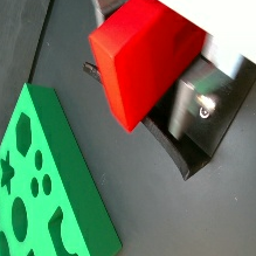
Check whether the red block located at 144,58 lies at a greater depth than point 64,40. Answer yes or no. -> No
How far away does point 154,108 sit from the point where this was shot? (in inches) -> The depth is 7.7 inches.
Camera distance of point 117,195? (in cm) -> Looks like 24.3 centimeters.
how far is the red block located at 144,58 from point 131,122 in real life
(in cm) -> They're about 4.0 centimeters apart.
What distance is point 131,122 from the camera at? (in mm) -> That's 137 millimeters.
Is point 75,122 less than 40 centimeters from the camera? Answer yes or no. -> Yes
